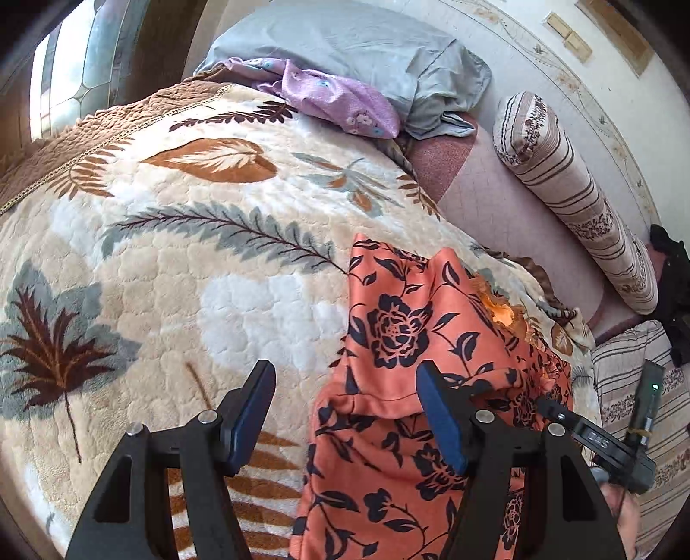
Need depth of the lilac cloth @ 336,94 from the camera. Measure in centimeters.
approx. 35.1 centimeters
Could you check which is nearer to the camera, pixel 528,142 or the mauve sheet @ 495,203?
pixel 528,142
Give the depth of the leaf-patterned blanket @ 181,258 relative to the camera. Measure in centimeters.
approx. 18.0 centimeters
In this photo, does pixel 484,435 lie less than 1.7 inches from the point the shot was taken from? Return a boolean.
false
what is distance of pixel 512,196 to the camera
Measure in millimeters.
approx. 465 millimeters
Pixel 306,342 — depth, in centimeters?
approx. 19.3 centimeters
